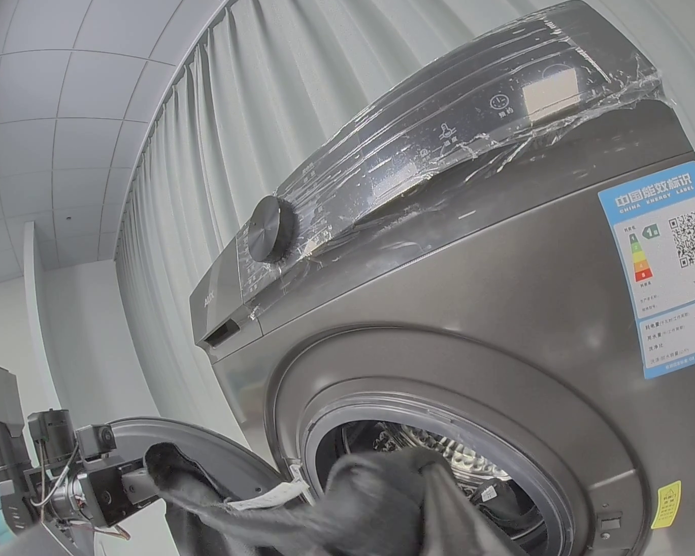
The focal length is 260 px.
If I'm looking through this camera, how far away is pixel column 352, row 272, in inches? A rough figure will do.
The depth of pixel column 352, row 272 is 8 inches.
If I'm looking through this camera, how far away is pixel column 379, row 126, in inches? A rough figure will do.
The depth of pixel column 379, row 126 is 7 inches.
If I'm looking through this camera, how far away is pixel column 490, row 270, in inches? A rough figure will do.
The depth of pixel column 490, row 270 is 6 inches.
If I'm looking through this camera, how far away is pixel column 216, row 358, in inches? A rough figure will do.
The depth of pixel column 216, row 358 is 16 inches.
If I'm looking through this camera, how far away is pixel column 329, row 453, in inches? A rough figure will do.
The depth of pixel column 329, row 453 is 12 inches.
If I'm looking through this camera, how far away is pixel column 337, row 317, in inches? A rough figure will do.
The depth of pixel column 337, row 317 is 9 inches.
